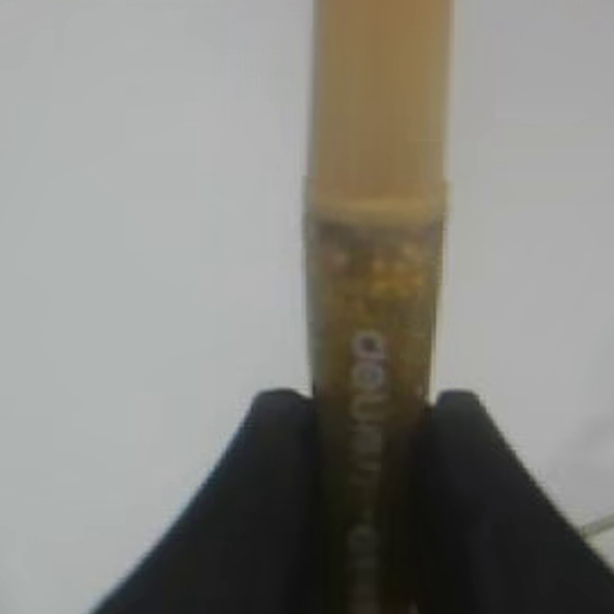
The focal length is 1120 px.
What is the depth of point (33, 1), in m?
0.664
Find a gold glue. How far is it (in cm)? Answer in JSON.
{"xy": [380, 238], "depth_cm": 10.2}
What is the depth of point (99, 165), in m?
0.503
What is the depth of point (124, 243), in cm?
45.1
